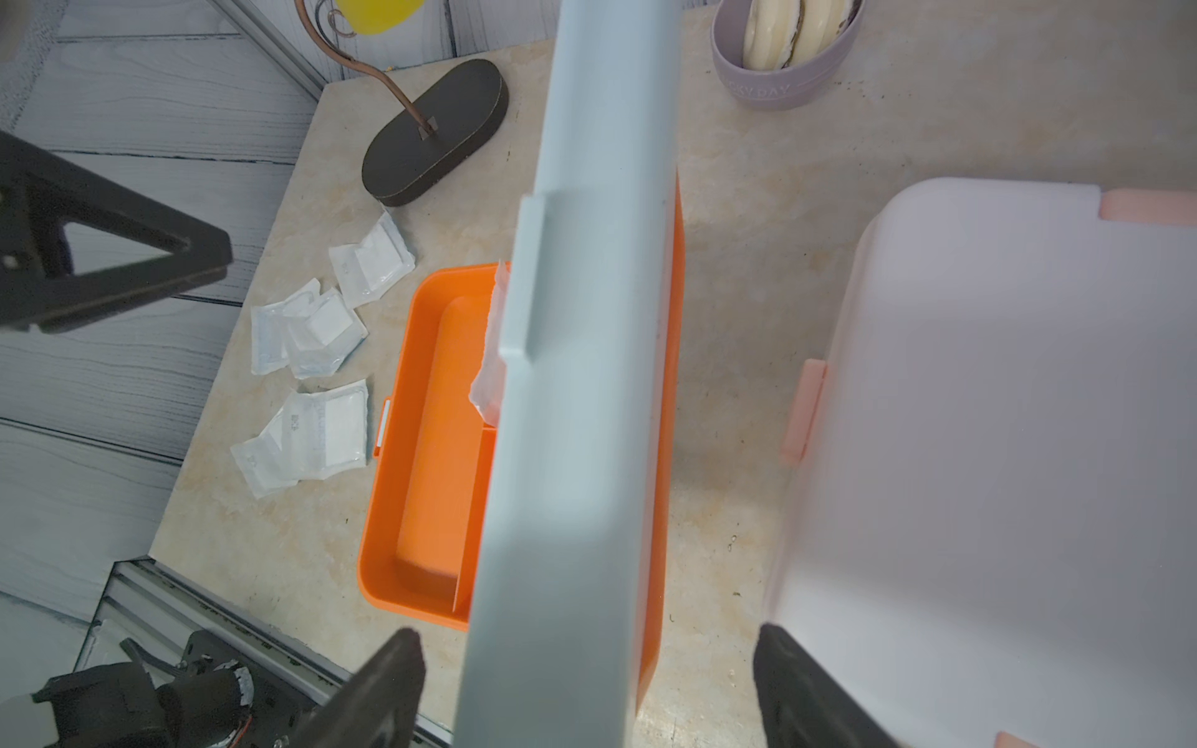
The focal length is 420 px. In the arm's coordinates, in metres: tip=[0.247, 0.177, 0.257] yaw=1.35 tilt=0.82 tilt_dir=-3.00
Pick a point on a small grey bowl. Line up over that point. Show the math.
Small grey bowl: at (775, 89)
Where the gripper would land: (708, 559)
Offset right in the image ~ 0.081 m
Offset up in the image ~ 0.340 m
Image right, in the arm's axes = (cos(yaw), sin(yaw)) = (cos(1.35), sin(1.35)) = (0.219, 0.976)
Image up, in the arm's axes = (-sin(yaw), cos(yaw)) = (-0.976, 0.219)
Move = offset right * image right + offset up * image up = 0.081 * (0.219, 0.976) + 0.340 * (-0.976, 0.219) = (-0.314, 0.154) m
New position = tip + move = (0.247, 0.177) + (-0.314, 0.154) = (-0.067, 0.331) m
Length of the move = sqrt((-0.314)**2 + 0.154**2) = 0.350 m
Lined up before moving (within 0.02 m)? 0.350 >= 0.02, so no
